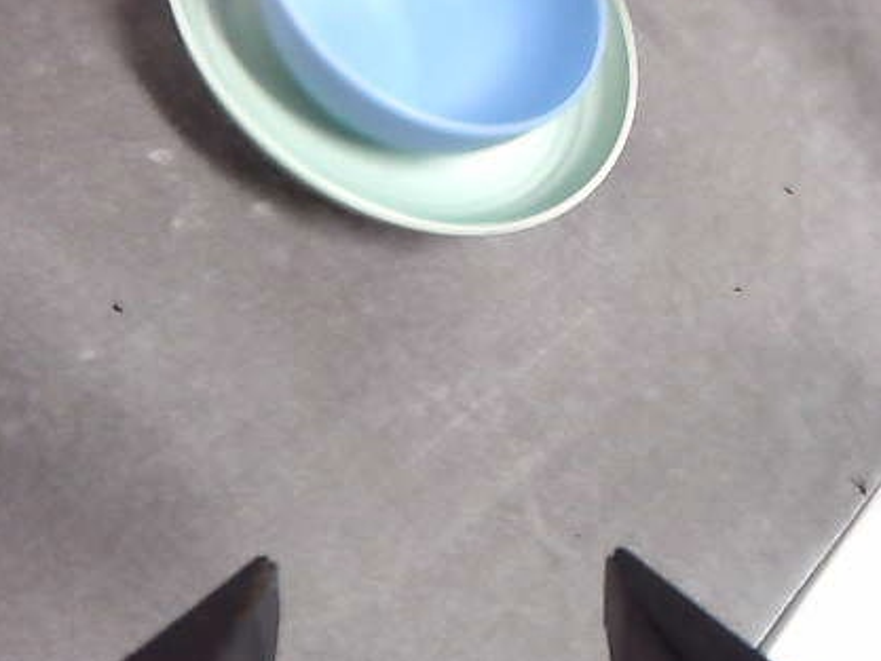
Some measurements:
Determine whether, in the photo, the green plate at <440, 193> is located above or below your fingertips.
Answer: above
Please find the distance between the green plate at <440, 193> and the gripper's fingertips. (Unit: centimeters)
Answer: 31.4 centimeters
